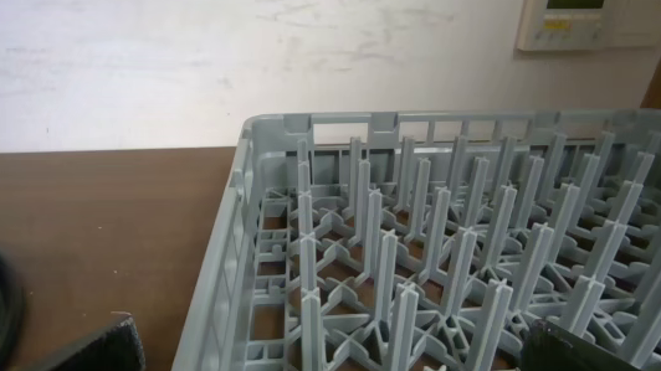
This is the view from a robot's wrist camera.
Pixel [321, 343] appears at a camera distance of 231 mm.
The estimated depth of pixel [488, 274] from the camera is 343 mm.
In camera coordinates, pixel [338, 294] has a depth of 315 mm.
